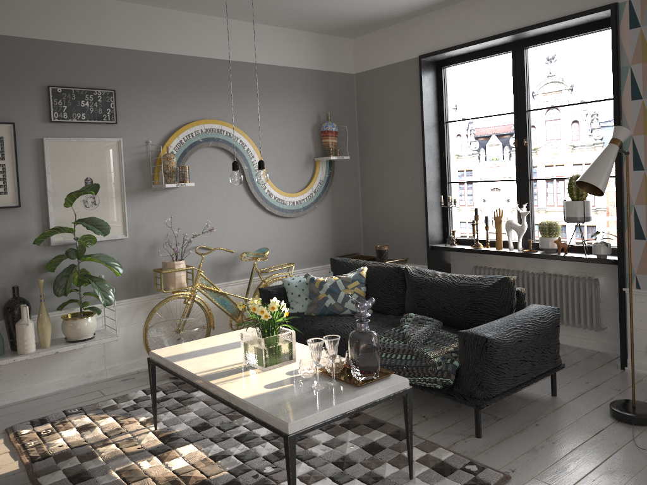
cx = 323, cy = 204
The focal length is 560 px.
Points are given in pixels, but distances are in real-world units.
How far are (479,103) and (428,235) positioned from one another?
37.9m

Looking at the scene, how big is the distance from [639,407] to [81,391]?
376 cm

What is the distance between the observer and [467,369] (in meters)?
3.12

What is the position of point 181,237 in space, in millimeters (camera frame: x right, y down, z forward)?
(-1232, 284, 4833)

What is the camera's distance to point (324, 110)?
230 inches

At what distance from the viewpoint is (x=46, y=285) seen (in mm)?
4158

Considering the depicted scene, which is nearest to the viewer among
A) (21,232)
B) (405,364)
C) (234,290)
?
(405,364)

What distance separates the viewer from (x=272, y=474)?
2.79 m

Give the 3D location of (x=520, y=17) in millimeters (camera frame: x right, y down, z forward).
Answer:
(1598, -1513, 4538)

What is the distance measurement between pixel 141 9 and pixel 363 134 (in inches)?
101

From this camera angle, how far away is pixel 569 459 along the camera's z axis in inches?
112

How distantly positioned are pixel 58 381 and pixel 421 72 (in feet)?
13.3

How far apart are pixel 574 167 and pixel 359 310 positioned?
36845 millimetres

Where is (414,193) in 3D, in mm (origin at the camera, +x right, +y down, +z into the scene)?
(899, -107, 5544)

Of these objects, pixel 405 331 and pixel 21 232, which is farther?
pixel 21 232

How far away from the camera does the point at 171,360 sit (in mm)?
3131

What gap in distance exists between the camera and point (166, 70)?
475 centimetres

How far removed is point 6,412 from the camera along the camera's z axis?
3.82 meters

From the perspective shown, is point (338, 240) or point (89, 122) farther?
point (338, 240)

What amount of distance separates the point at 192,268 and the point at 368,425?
2.02 metres

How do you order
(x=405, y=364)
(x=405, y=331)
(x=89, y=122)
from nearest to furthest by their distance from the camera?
(x=405, y=364) → (x=405, y=331) → (x=89, y=122)

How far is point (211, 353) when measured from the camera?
3223 mm

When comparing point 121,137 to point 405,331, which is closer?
point 405,331
